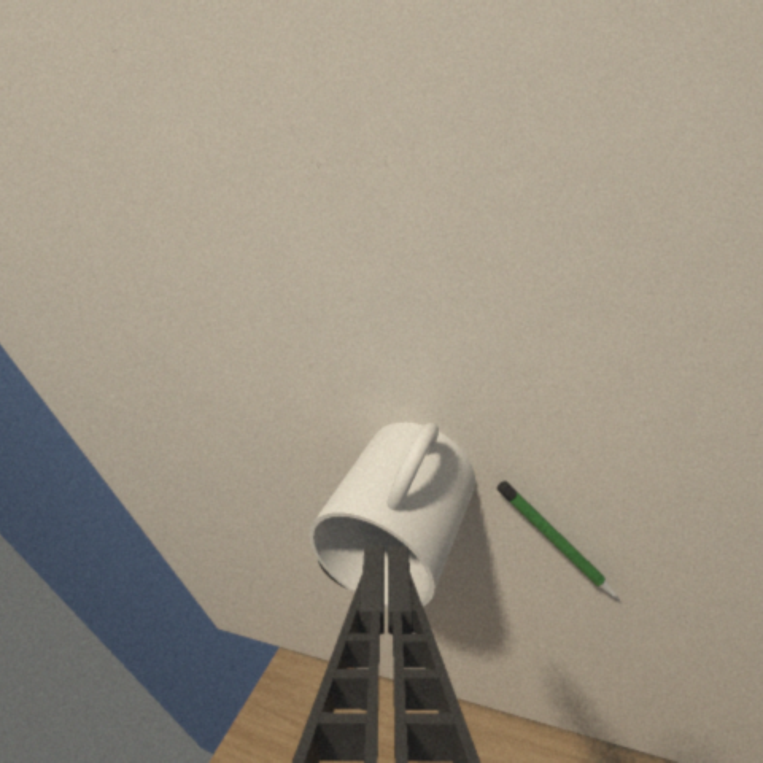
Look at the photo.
side shift to align with the pen at (555, 536) - right 0.118 m
point (752, 588) target offset from the jaw tips - right 0.227 m / down 0.101 m / forward 0.116 m
point (518, 245) up/down from approach axis (gripper frame) - up 0.103 m
claw tip to the mug at (409, 518) distance - 0.121 m
sensor-to-point (518, 245) distance - 0.240 m
remaining stroke from fingertips to the pen at (555, 536) - 0.155 m
